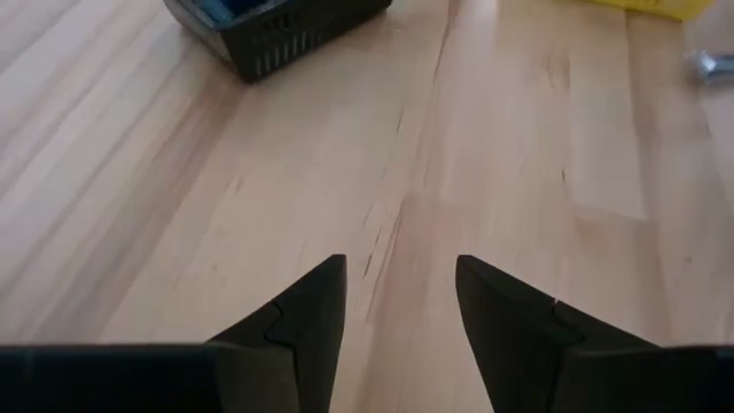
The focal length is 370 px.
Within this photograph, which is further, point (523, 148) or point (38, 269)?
point (523, 148)

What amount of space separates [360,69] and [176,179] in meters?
0.13

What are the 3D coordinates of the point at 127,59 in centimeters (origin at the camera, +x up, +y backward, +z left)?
(9.7, -23.5, 15.5)

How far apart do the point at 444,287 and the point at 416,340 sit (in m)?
0.03

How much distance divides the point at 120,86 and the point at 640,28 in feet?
1.24

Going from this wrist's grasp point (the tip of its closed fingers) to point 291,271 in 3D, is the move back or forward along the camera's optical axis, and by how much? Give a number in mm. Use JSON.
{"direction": "forward", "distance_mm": 67}

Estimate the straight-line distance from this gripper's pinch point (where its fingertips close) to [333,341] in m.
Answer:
0.03

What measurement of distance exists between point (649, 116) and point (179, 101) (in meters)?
0.30

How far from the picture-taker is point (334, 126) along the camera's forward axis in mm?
220

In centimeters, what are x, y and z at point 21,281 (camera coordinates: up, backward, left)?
(-3.2, -16.5, 15.7)

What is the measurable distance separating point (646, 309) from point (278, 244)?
18.3 centimetres

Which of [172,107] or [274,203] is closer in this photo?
[274,203]

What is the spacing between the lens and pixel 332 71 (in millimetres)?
242

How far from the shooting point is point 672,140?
9.26 inches

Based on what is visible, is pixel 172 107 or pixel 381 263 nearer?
pixel 381 263

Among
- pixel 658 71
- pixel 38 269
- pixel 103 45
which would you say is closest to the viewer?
pixel 38 269

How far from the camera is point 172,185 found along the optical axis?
194 millimetres

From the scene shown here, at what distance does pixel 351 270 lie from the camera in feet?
0.59

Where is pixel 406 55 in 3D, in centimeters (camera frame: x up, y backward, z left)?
(10.6, -25.5, -2.5)

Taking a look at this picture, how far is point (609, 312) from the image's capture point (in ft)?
0.58

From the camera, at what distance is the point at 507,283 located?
83 millimetres

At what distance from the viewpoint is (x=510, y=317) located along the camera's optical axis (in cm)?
7.3

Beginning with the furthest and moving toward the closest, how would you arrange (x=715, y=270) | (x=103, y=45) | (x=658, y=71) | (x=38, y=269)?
(x=658, y=71) → (x=103, y=45) → (x=715, y=270) → (x=38, y=269)

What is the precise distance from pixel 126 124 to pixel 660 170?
0.32 m

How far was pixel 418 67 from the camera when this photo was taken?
0.25 metres

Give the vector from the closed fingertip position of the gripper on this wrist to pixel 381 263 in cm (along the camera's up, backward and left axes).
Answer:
(-0.7, -7.2, 0.5)

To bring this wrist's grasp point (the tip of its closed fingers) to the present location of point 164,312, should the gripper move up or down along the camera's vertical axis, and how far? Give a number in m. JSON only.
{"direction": "down", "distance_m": 0.026}
